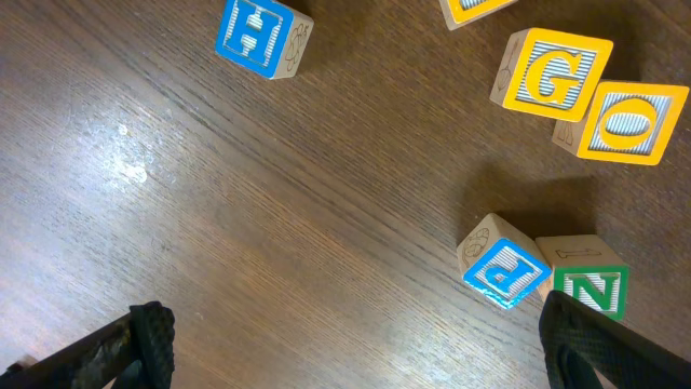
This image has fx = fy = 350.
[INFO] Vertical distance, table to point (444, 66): 0.000 meters
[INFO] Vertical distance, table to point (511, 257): 0.031 meters
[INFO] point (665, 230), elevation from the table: 0.000 meters
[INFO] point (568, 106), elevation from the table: 0.032 meters
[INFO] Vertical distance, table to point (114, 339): 0.137 meters
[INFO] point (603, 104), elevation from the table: 0.032 meters
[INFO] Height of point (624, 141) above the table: 0.032 meters
